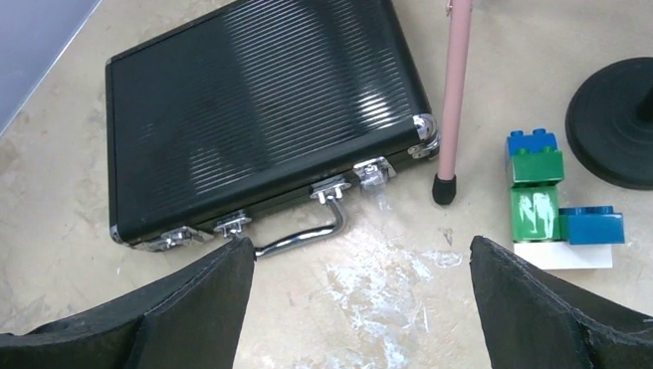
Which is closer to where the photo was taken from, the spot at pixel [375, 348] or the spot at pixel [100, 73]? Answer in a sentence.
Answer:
In the comparison between the spot at pixel [375, 348] and the spot at pixel [100, 73], the closer to the camera is the spot at pixel [375, 348].
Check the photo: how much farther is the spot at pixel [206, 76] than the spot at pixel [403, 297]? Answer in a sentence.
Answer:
Relative to the spot at pixel [403, 297], the spot at pixel [206, 76] is further back by 0.061 meters.
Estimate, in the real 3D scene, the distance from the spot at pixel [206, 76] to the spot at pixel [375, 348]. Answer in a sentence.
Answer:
The distance from the spot at pixel [206, 76] to the spot at pixel [375, 348] is 0.285 meters.
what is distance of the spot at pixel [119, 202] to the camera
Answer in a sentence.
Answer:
The camera sees the spot at pixel [119, 202] at a depth of 0.399 meters.
